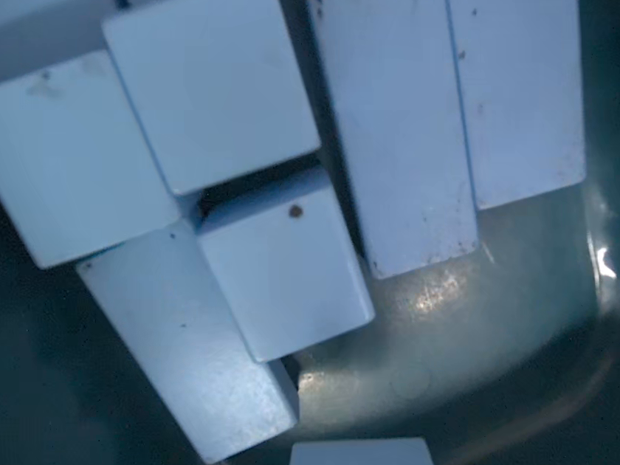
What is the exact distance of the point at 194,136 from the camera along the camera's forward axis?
0.10 m

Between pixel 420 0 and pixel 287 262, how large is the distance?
57mm

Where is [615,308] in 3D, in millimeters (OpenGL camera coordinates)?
(94, -22, -140)

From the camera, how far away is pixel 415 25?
10.8 cm

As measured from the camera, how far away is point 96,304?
0.435ft

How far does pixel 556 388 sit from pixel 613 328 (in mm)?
25

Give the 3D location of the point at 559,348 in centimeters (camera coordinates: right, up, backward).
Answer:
(7.9, -3.4, -14.4)

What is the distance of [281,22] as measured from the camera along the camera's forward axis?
0.313 ft

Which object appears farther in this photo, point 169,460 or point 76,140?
point 169,460

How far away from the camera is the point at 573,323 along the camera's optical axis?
142mm

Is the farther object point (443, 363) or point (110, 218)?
point (443, 363)

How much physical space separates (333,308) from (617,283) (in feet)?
0.30

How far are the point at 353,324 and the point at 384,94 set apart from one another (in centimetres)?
4.7

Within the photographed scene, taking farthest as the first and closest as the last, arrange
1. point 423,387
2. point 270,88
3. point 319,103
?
point 423,387 > point 319,103 > point 270,88

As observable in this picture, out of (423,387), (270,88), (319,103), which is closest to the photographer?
(270,88)

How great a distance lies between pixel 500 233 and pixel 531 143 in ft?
0.10

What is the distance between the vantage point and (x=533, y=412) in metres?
0.15

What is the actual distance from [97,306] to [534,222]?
0.12 m

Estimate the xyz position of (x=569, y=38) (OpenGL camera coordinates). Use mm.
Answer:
(58, 39, -110)

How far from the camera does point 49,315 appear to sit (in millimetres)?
119

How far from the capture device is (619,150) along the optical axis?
0.13m

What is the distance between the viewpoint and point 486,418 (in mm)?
148
